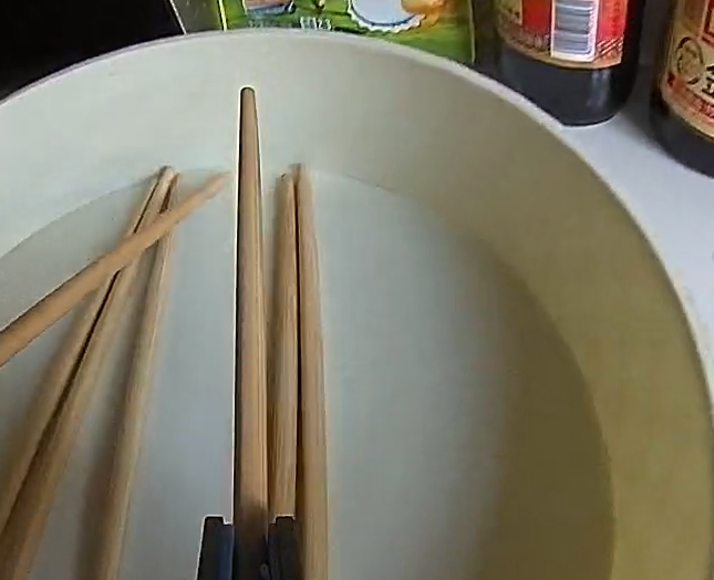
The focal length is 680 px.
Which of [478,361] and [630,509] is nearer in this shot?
[630,509]

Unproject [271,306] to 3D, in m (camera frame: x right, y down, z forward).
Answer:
(-0.027, 0.005, 0.214)

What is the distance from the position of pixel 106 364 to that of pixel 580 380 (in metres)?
0.151

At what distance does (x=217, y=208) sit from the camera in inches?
9.73

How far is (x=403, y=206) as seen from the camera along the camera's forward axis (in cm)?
23.5

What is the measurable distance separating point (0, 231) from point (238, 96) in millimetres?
111

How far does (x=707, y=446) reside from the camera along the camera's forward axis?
122 mm

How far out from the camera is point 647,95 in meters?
0.293

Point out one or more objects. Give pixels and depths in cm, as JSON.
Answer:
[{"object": "large cream plate", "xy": [607, 319], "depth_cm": 17.3}]

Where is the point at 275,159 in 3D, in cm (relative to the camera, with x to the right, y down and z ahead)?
(-2.9, -4.9, 25.0)

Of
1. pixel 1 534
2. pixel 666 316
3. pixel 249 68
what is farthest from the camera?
pixel 249 68

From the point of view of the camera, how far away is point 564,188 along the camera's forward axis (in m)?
0.176

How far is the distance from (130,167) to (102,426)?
0.353 ft

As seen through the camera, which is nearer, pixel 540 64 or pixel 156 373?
pixel 156 373

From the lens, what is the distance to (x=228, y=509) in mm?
183

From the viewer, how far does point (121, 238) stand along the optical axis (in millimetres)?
247

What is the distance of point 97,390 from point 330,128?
0.389 ft

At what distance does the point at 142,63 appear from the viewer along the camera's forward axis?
0.223 meters
